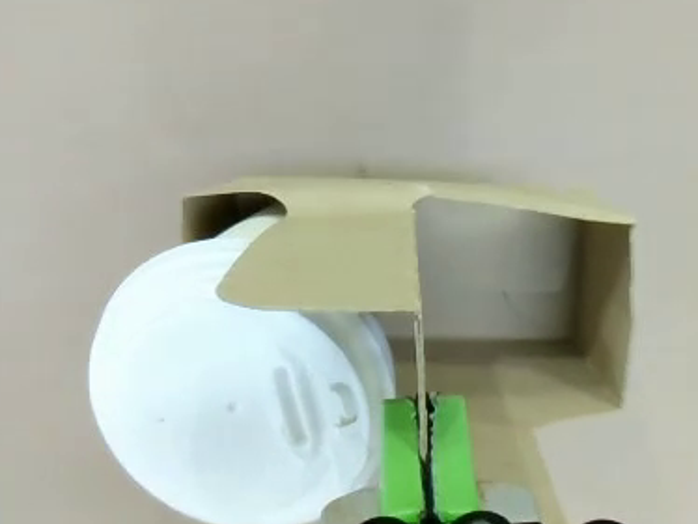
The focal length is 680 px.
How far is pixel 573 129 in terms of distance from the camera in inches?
17.99

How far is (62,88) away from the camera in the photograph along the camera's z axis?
0.465 m

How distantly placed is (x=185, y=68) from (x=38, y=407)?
284 mm

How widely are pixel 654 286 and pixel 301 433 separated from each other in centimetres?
32.7

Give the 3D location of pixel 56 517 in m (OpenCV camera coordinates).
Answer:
(-0.245, 0.209, 0.499)

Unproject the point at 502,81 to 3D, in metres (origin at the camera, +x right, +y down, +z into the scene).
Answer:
(0.107, -0.128, 0.455)

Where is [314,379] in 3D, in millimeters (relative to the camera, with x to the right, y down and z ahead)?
(-13, 44, 252)

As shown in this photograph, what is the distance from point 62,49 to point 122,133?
8.4cm

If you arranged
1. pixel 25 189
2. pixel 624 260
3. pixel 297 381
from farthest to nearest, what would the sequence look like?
pixel 25 189, pixel 624 260, pixel 297 381

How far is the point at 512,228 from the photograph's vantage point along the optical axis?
18.36 inches

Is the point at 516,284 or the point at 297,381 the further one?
the point at 516,284

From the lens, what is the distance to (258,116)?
46.3 cm

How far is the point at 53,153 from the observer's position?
470 millimetres

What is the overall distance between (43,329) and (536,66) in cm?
41.3

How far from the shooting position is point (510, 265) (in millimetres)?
469

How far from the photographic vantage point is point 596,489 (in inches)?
19.05

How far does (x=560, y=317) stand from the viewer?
47.1 cm

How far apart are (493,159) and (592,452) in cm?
23.4

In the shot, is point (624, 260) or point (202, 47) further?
point (202, 47)

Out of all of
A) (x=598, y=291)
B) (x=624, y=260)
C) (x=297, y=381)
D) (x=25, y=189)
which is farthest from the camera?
(x=25, y=189)

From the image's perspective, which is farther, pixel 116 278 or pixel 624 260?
pixel 116 278

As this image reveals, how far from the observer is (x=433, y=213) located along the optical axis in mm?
466

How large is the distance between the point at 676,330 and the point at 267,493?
35.2 centimetres
